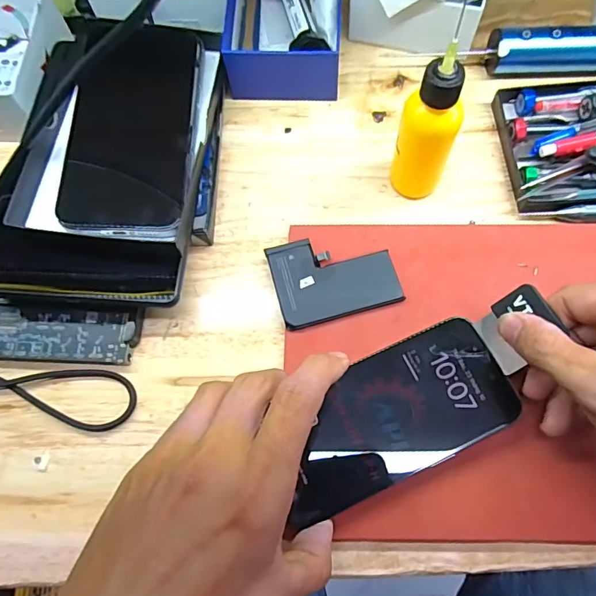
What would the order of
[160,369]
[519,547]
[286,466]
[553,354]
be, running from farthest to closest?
[160,369], [519,547], [553,354], [286,466]

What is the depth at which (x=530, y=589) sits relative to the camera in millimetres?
347

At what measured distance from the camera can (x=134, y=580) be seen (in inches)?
6.25

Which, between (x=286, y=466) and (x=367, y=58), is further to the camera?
(x=367, y=58)

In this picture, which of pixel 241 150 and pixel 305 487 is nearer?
pixel 305 487

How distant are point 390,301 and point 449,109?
0.377ft

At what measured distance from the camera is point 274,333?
296 millimetres

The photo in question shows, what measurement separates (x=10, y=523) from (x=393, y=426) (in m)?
0.222

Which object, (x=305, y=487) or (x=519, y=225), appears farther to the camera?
(x=519, y=225)

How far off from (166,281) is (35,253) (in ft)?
0.263

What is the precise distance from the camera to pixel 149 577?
159 millimetres

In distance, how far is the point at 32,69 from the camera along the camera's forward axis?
34.2 cm

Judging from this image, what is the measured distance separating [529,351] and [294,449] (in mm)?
132

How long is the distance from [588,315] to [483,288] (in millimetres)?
72

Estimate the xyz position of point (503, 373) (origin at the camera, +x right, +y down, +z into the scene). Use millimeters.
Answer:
(118, 43, 257)

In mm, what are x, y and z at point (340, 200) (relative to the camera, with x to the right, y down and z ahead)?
(31, -69, 332)

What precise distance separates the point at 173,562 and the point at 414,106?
0.846ft

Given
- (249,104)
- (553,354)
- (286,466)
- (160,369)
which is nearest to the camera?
(286,466)

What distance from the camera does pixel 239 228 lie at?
0.326 m

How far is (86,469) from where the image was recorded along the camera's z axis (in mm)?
270

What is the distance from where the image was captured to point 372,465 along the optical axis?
241 mm

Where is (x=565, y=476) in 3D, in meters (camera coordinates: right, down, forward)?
(0.147, 0.098, 0.241)

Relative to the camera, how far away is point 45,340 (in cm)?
29.2
